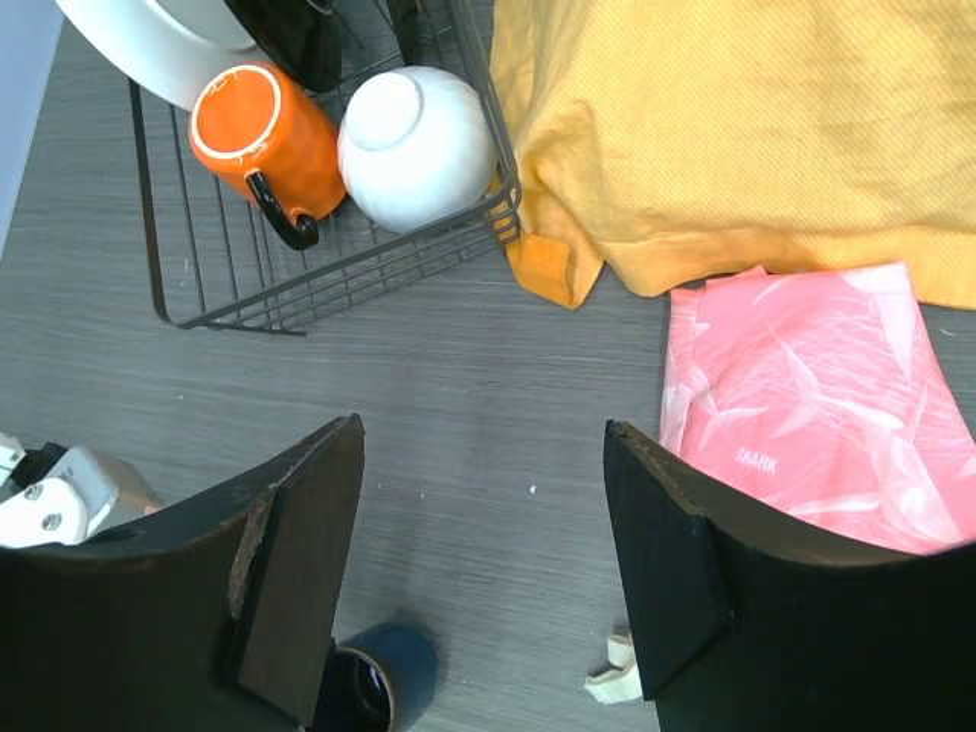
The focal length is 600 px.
Query: After mirroring the image top-to-bottom, is the orange mug on the left or right side?
Result: left
Query: If this image were projected onto a see-through screen, is the orange mug on the right or left for viewers on the projector's side?
Result: left
